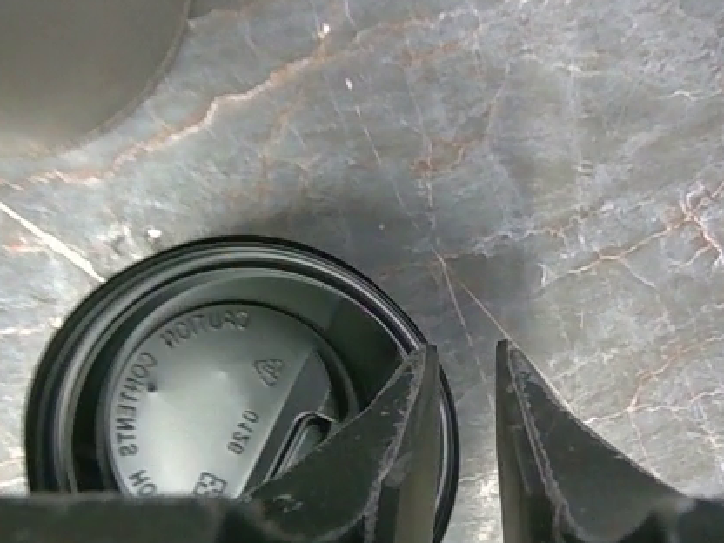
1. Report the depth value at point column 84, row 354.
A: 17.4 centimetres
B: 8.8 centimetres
A
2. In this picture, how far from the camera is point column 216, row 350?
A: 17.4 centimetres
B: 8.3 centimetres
A
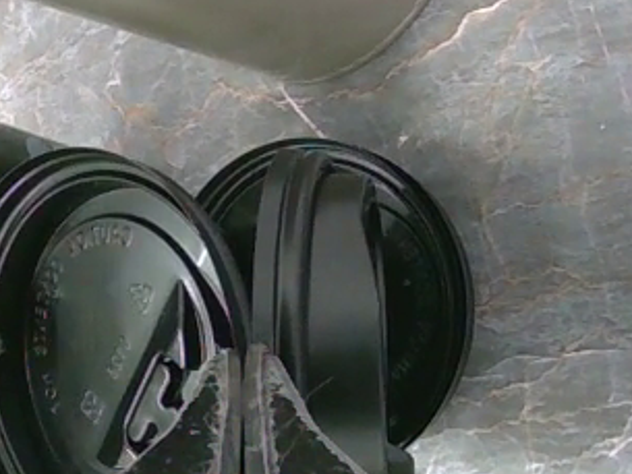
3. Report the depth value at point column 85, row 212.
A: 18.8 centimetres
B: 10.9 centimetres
A
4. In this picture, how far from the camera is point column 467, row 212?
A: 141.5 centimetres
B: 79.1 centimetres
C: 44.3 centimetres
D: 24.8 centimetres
D
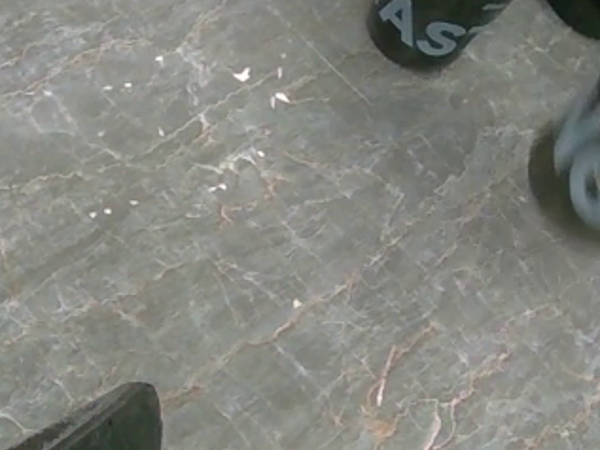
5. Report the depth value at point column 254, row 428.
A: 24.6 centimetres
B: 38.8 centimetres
B
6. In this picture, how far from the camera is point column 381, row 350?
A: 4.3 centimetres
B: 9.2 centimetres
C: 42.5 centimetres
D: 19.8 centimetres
C
